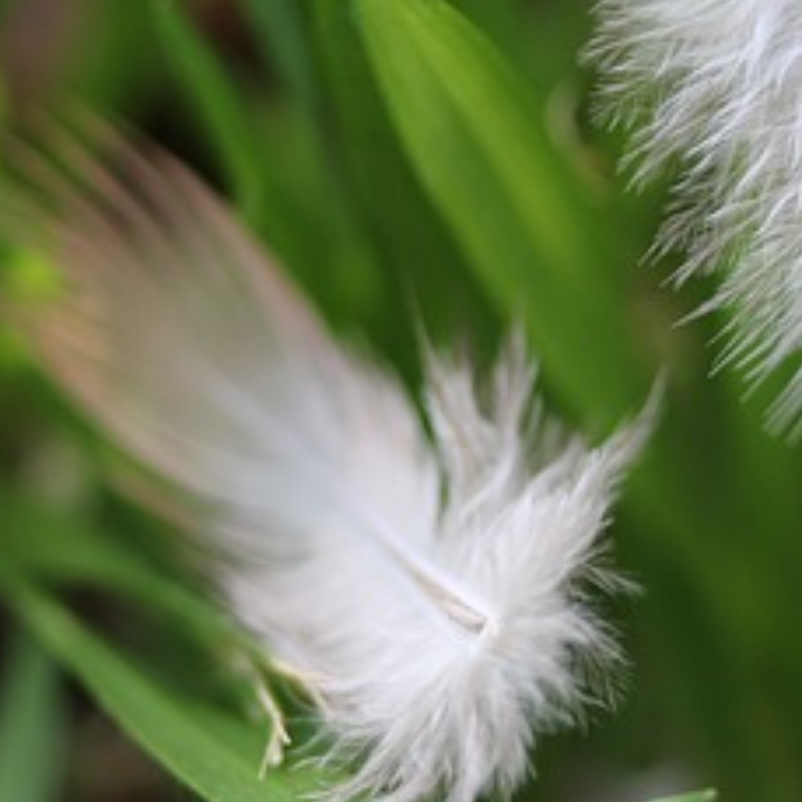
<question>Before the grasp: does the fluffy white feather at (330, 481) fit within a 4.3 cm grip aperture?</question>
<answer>Yes</answer>
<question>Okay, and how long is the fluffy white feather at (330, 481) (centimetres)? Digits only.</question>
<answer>3.8</answer>
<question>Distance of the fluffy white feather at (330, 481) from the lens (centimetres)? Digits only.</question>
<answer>19.4</answer>
